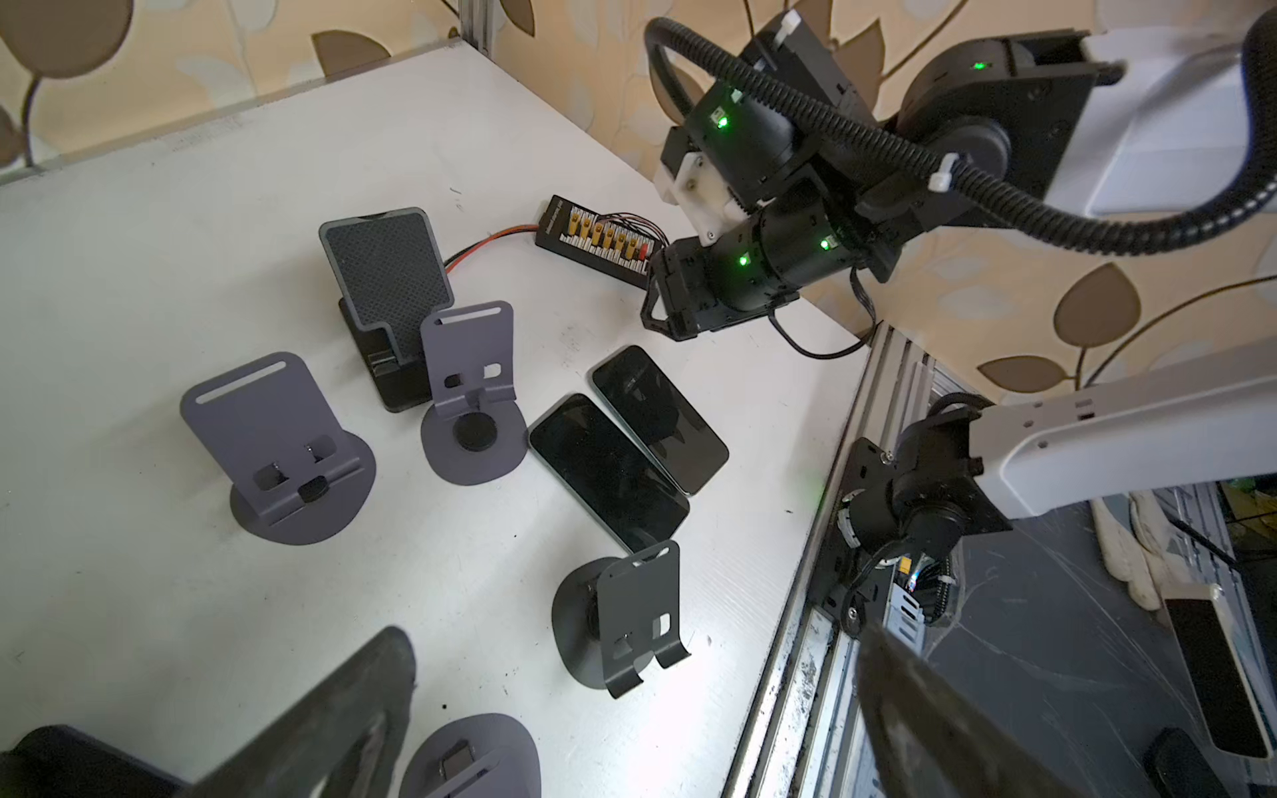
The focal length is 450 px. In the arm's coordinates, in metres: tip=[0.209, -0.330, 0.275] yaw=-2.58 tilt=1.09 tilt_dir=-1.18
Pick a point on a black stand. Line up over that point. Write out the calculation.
Black stand: at (614, 613)
Where the gripper would land: (516, 698)
Error right in the picture ≈ 0.043 m
Error up in the picture ≈ 0.038 m
Picture right, in the arm's axes = (cos(yaw), sin(yaw)) = (cos(-2.58), sin(-2.58)) = (-0.846, -0.533)
Picture up, in the arm's axes = (-sin(yaw), cos(yaw)) = (0.533, -0.846)
Move = error right × picture right + error up × picture up = 0.043 × (-0.846, -0.533) + 0.038 × (0.533, -0.846) = (-0.016, -0.055) m
Target = tip + move = (0.209, -0.330) + (-0.016, -0.055) = (0.193, -0.385) m
Distance to move = √((-0.016)² + (-0.055)²) = 0.057 m
Lined up to begin with (within 0.02 m)? 0.057 ≥ 0.02, so no
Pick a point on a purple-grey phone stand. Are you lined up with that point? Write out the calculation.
Purple-grey phone stand: at (299, 469)
Where the gripper would land: (516, 698)
Error right in the picture ≈ -0.151 m
Error up in the picture ≈ 0.107 m
Picture right, in the arm's axes = (cos(yaw), sin(yaw)) = (cos(-2.58), sin(-2.58)) = (-0.846, -0.533)
Picture up, in the arm's axes = (-sin(yaw), cos(yaw)) = (0.533, -0.846)
Move = error right × picture right + error up × picture up = -0.151 × (-0.846, -0.533) + 0.107 × (0.533, -0.846) = (0.185, -0.010) m
Target = tip + move = (0.209, -0.330) + (0.185, -0.010) = (0.394, -0.340) m
Distance to move = √(0.185² + (-0.010)²) = 0.185 m
Lined up (within 0.02 m)? 0.185 ≥ 0.02, so no
